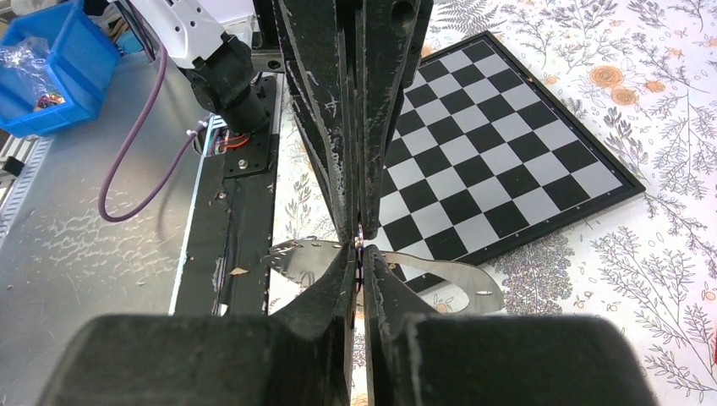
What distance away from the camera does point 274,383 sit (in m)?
0.033

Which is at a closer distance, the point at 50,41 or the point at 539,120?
the point at 539,120

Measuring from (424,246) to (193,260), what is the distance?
30.1cm

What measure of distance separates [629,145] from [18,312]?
825 millimetres

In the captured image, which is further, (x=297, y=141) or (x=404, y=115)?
(x=297, y=141)

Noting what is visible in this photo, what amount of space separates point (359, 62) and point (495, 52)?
469mm

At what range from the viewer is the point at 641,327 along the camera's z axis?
33.5 cm

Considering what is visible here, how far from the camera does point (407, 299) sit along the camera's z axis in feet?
0.290

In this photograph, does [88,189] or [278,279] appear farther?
[88,189]

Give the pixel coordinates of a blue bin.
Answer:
(55, 72)

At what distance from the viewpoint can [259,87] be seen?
1.960ft

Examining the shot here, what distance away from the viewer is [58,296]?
500 mm

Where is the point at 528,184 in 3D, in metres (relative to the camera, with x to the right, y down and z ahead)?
(0.186, -0.025, 0.406)

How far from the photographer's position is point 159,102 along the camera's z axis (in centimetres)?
66.7

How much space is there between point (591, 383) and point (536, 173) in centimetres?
42.4

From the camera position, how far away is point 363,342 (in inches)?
15.14

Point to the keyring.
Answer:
(448, 277)

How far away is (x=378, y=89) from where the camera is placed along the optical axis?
0.402ft

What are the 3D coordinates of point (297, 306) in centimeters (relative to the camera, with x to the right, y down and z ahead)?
(-1.5, 2.3, 8.4)
